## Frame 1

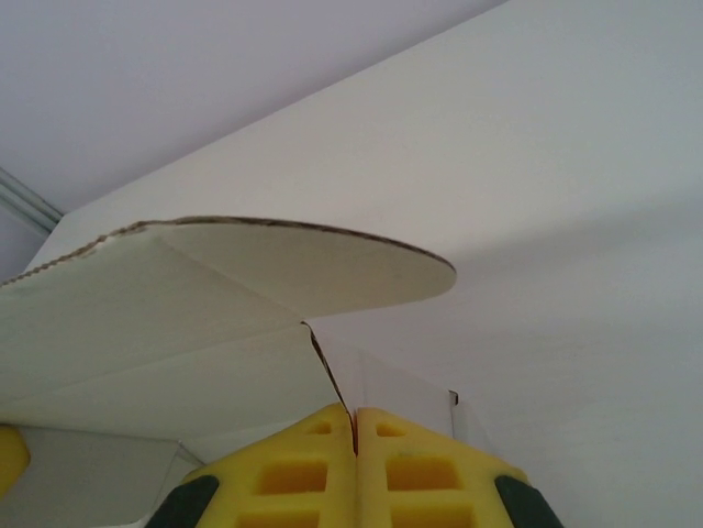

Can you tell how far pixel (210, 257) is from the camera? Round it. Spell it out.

Seven centimetres.

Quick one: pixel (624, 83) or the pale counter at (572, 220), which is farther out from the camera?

Pixel (624, 83).

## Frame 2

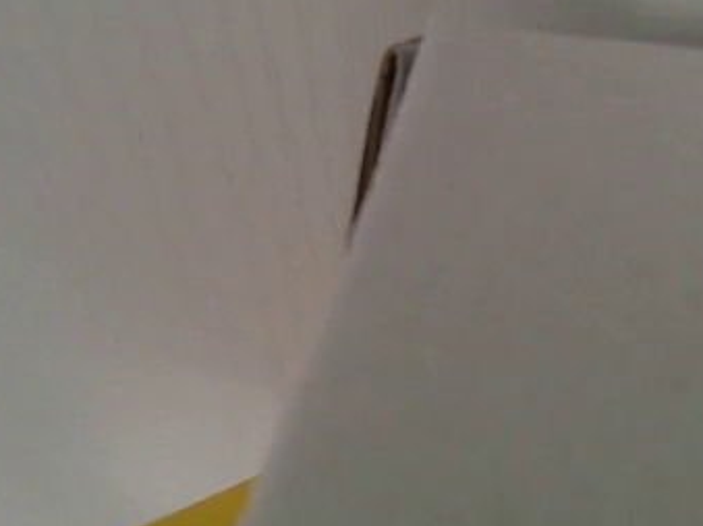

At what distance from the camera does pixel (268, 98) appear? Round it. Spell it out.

Eight centimetres.

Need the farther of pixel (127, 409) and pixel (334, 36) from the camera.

Pixel (127, 409).

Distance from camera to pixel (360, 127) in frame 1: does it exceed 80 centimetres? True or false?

False.

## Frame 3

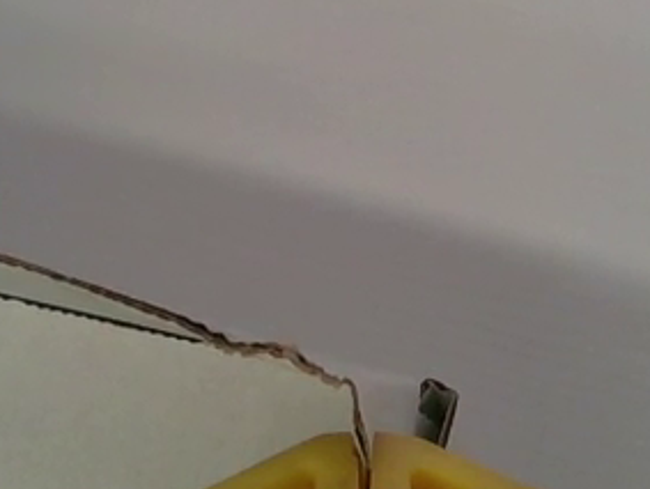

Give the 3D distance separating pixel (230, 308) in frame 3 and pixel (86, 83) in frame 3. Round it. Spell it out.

Ten centimetres.

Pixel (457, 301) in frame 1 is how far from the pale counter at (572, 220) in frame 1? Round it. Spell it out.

Seven centimetres.

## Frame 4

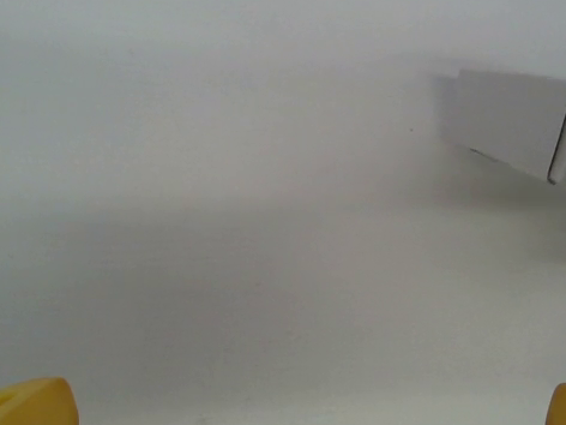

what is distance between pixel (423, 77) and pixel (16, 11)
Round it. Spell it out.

Twenty-three centimetres.

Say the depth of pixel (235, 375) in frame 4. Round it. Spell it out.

Twenty-one centimetres.

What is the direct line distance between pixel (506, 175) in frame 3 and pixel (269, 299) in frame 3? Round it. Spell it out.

Seven centimetres.

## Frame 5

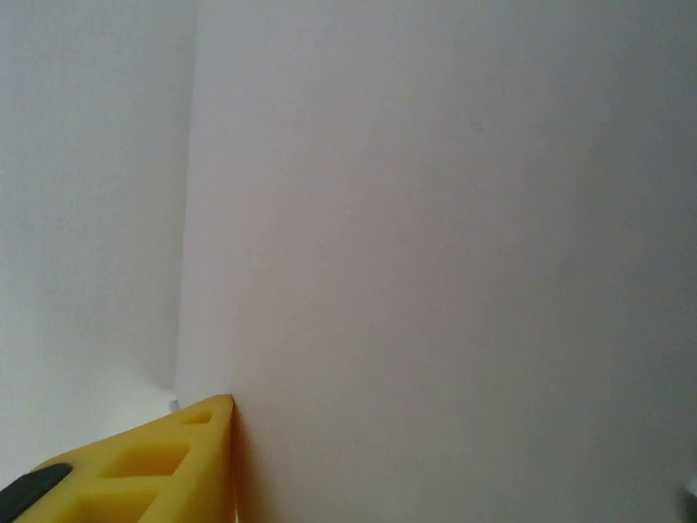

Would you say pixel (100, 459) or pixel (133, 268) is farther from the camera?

Pixel (133, 268).

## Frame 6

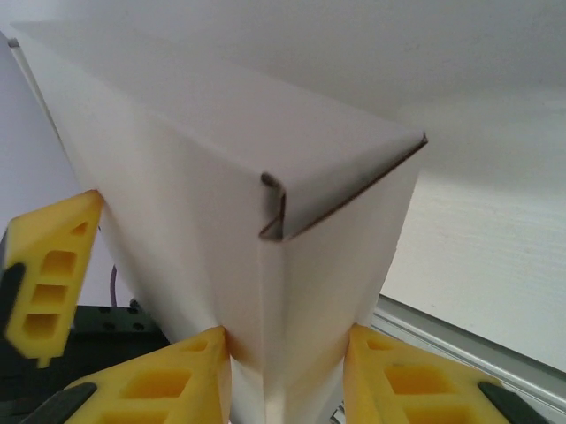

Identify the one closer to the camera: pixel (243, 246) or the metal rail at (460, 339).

Pixel (243, 246).

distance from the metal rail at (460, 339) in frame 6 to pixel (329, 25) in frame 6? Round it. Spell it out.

Nineteen centimetres.

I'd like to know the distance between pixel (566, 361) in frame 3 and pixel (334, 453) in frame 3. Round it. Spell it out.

Fourteen centimetres.

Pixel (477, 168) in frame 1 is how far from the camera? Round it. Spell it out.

Twenty-nine centimetres.

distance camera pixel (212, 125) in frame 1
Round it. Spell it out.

Fifty-eight centimetres.

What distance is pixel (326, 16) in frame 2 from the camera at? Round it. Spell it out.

Seven centimetres.

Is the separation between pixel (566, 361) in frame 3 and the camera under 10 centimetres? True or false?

False.

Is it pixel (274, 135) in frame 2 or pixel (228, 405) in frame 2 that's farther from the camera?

Pixel (228, 405) in frame 2.

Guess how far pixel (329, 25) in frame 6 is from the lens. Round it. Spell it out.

Eleven centimetres.

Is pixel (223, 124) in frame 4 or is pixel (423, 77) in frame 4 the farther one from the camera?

Pixel (423, 77) in frame 4.

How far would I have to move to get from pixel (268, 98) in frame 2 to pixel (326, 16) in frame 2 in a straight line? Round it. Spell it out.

One centimetre.

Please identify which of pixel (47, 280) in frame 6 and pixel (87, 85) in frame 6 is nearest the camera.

Pixel (87, 85) in frame 6.

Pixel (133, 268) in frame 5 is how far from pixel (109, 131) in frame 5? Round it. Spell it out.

Five centimetres.

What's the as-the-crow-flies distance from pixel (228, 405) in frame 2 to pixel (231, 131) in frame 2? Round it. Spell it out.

Five centimetres.

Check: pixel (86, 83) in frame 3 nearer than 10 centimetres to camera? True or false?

False.

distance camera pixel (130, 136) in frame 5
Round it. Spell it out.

Fifteen centimetres.

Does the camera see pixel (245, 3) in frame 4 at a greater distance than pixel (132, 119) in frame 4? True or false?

True.

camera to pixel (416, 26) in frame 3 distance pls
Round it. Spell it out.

Twenty-eight centimetres.

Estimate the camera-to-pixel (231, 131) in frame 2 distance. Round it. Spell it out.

Eight centimetres.

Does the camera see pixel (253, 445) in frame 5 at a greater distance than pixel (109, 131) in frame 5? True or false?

False.

